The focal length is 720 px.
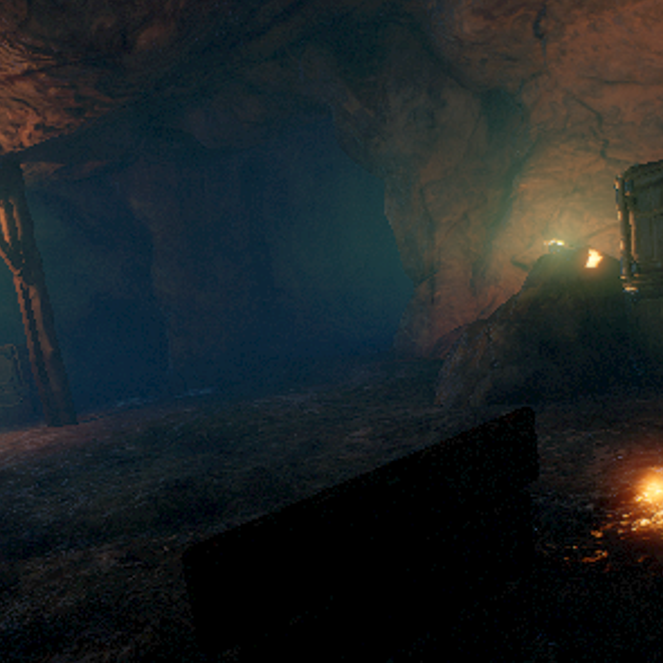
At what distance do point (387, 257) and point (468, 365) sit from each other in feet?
48.1

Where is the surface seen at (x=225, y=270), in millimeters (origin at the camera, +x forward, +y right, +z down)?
(16745, -2477, -1297)

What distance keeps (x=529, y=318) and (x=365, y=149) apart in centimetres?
614

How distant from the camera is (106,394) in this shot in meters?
18.2

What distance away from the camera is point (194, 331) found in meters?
15.9

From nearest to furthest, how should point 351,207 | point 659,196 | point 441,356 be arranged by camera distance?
point 659,196 < point 441,356 < point 351,207

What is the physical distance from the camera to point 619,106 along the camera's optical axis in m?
11.1

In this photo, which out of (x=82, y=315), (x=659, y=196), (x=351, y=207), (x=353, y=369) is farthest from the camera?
(x=351, y=207)

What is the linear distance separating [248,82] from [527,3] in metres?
4.44

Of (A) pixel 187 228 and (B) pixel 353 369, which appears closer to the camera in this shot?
(B) pixel 353 369

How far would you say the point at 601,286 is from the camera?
7.67m

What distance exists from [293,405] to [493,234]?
441 cm

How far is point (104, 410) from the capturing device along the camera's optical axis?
1458 centimetres

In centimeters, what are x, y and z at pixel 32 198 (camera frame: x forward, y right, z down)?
(1725, -723, -315)

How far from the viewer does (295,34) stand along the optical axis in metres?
11.5

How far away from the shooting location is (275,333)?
1778 cm

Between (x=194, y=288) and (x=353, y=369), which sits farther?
(x=194, y=288)

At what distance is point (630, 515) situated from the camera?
3365 mm

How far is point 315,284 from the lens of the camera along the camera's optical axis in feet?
64.8

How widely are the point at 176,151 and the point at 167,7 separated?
265 inches

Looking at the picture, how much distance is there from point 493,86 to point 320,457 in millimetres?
7895

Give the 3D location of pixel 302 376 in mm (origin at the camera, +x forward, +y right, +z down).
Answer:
(14193, -621, 931)

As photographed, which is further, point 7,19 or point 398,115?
point 398,115
